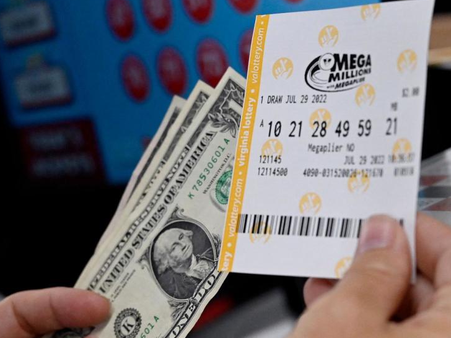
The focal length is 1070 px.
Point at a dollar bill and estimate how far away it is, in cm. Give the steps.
Pixel: (160, 157)
Edges: (81, 275), (207, 83)
Apparent span = sqrt((207 - 81)^2 + (275 - 83)^2) = 230 px
Real span: about 9.9 cm
Depth = focal length * real span / apparent span = 1070 * 9.9 / 230 = 46.1 cm
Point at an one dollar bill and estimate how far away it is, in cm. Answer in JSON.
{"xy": [165, 249], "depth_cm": 44.9}
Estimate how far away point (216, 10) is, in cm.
60.3
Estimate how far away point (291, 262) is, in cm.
38.8
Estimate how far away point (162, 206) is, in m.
0.451
